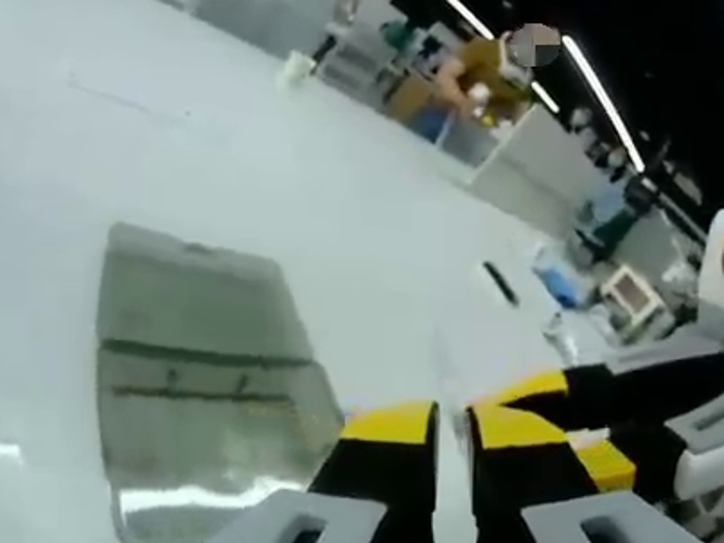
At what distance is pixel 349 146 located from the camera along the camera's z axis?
79.5cm

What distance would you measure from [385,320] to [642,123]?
5.25 meters

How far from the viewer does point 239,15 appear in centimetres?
95.9

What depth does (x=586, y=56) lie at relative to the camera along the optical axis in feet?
11.68

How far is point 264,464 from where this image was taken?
23.8 cm

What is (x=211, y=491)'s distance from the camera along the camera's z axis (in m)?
0.20

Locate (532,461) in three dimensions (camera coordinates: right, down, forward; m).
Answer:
(0.035, 0.043, 0.070)

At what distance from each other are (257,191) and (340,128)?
1.474 ft

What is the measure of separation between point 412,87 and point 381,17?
1.06 m

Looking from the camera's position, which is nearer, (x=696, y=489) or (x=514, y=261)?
(x=696, y=489)

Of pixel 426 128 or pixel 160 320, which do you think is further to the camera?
pixel 426 128

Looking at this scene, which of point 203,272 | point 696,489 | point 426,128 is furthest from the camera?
point 426,128

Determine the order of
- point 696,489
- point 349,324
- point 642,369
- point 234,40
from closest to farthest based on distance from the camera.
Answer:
point 696,489 → point 642,369 → point 349,324 → point 234,40

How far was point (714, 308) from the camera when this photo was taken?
0.12 metres

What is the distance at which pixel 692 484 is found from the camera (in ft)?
0.24

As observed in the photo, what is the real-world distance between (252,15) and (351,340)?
1.11 meters

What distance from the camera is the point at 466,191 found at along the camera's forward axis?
1.16 metres

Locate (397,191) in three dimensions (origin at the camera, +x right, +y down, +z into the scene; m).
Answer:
(0.072, -0.164, 0.771)

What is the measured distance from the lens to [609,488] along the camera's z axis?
83 millimetres

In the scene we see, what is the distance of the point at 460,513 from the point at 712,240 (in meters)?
0.29

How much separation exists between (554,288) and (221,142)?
0.86m

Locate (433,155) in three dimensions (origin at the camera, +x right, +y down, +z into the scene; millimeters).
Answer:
(243, -403, 1268)

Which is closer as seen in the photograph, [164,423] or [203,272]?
[164,423]
